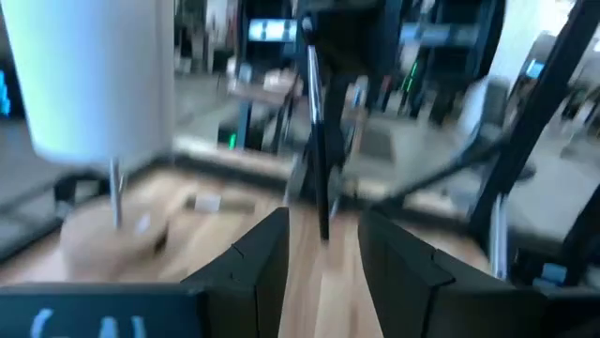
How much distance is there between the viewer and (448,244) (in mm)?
626

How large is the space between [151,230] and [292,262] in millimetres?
225

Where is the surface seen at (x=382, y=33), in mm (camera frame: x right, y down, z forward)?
(52, -89, 195)

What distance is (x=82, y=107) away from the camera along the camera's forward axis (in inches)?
12.36

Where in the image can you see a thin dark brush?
(315,149)

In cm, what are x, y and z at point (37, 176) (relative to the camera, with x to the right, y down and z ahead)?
(-188.1, 3.3, 213.4)

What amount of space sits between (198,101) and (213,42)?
4.401 feet

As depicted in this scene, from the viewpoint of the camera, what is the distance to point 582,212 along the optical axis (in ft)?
2.144

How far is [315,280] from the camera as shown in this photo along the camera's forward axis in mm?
472

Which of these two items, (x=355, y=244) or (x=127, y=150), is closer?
(x=127, y=150)

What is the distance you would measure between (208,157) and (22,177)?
2.148 meters

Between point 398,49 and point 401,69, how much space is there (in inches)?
0.53

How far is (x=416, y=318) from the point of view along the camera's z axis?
66 mm

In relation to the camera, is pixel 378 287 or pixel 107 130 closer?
pixel 378 287

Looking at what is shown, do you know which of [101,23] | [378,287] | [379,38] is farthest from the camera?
[101,23]

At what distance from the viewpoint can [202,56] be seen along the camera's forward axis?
16.293ft

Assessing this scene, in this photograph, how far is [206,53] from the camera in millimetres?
4923

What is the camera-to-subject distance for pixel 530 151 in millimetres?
565
